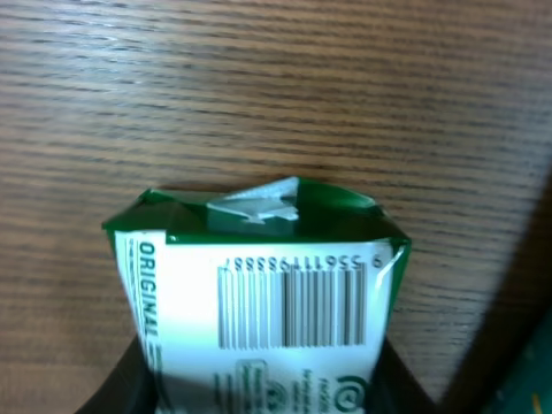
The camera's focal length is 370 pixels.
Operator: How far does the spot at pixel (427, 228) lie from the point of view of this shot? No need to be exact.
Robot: 4 inches
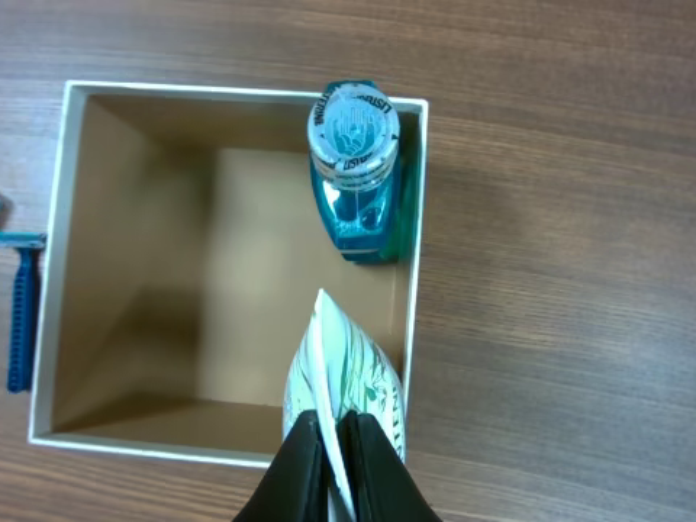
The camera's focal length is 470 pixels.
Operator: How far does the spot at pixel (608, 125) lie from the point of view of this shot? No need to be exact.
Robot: 13 inches
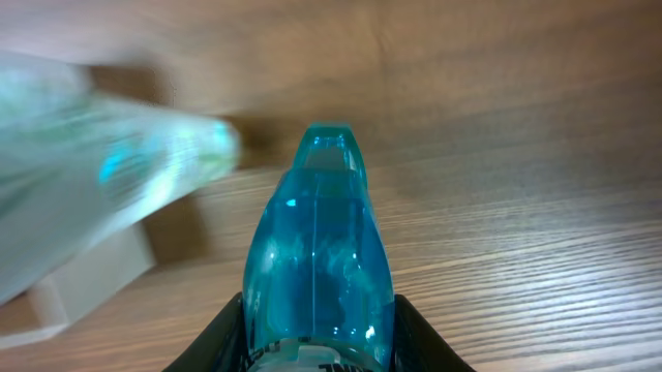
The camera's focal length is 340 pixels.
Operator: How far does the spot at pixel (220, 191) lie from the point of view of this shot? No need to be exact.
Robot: 12 inches
